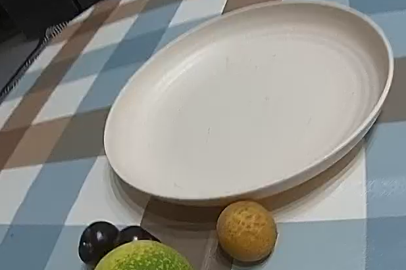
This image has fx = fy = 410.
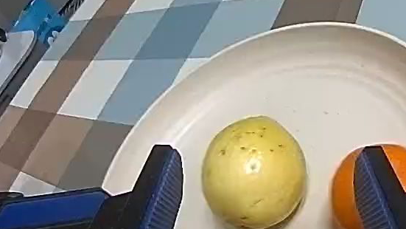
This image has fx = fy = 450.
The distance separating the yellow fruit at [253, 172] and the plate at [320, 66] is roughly 9 cm.
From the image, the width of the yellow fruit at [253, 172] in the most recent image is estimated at 5 cm.
